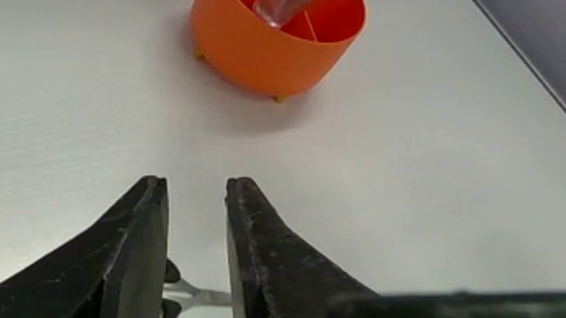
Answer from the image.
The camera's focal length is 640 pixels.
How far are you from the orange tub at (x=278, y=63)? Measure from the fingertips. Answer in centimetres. 41.2 centimetres
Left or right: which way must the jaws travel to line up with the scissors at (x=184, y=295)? left
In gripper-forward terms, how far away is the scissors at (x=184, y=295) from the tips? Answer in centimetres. 10.7 centimetres
